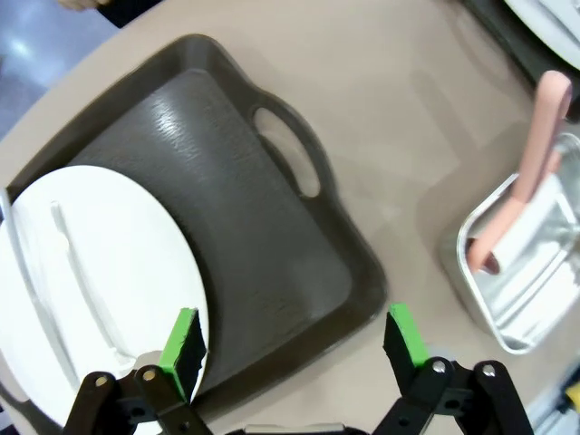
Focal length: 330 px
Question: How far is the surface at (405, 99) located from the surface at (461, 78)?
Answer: 7 centimeters

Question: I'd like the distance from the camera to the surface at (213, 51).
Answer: 25 centimeters

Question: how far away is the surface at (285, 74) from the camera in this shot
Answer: 27 centimeters

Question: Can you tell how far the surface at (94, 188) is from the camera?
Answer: 25 centimeters

